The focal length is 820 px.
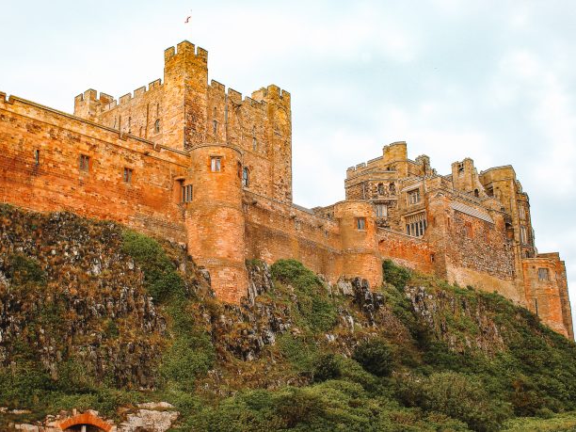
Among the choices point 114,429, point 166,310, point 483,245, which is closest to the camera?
point 114,429

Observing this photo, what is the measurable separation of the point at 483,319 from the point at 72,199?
30.7 meters

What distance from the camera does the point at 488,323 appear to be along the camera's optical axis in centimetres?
5628

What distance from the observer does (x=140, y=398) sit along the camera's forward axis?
104ft

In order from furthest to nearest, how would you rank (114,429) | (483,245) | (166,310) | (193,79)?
1. (483,245)
2. (193,79)
3. (166,310)
4. (114,429)

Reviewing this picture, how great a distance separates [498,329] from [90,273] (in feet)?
104

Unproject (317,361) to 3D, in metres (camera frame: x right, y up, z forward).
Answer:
(1.44, -7.11, 39.96)

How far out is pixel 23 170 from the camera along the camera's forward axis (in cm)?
3645

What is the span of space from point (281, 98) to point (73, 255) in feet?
87.1

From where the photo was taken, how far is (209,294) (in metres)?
39.5

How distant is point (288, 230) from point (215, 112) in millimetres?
9422

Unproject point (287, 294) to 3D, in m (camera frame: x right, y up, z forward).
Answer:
(-0.03, -4.27, 44.82)

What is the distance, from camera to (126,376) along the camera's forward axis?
107 feet

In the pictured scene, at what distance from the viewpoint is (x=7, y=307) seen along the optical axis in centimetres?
3096

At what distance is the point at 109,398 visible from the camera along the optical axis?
3063 centimetres

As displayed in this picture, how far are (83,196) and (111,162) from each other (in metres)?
2.72

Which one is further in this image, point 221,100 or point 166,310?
point 221,100

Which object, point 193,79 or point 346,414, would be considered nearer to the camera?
point 346,414

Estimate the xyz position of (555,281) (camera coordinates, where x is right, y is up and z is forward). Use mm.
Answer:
(21978, -5409, 67662)

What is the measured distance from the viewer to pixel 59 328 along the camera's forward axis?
32.0m

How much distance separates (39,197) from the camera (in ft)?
120

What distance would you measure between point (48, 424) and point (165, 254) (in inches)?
476

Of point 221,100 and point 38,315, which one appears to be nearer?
point 38,315
